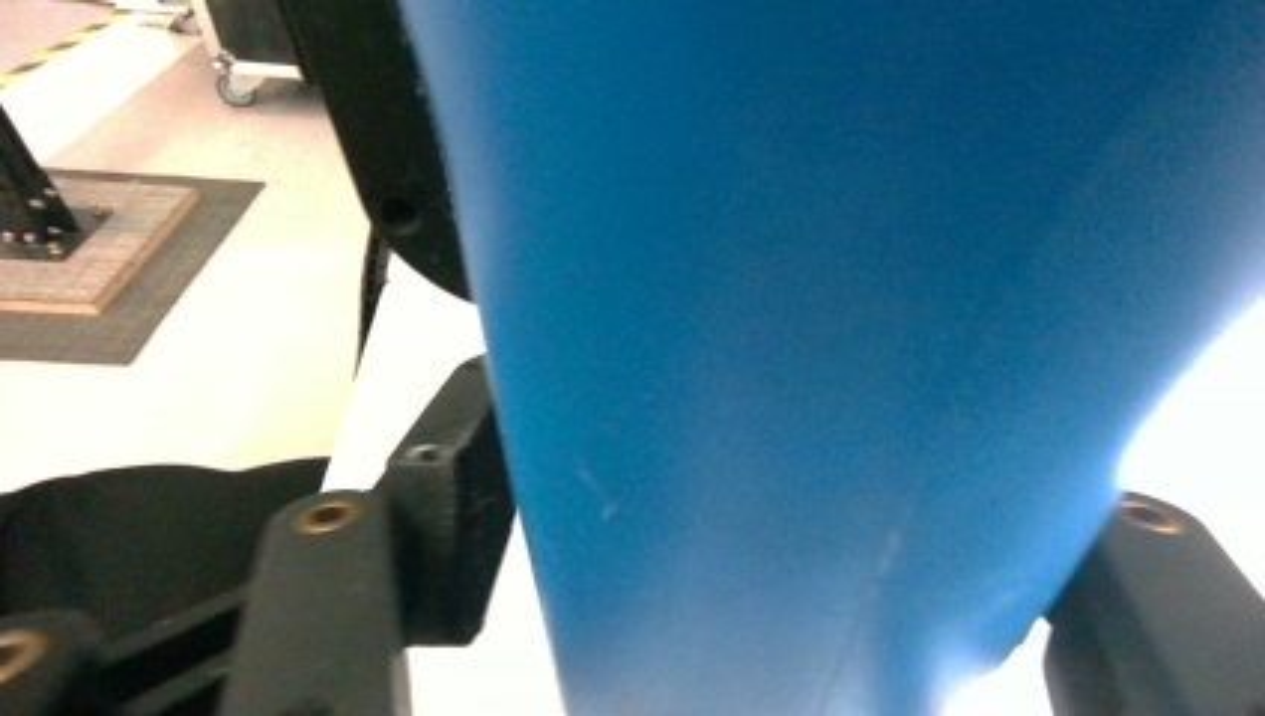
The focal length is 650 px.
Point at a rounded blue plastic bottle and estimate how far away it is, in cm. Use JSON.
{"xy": [863, 231], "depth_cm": 3.8}
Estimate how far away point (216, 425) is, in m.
1.002
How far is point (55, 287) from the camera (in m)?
1.143
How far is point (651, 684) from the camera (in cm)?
7.0
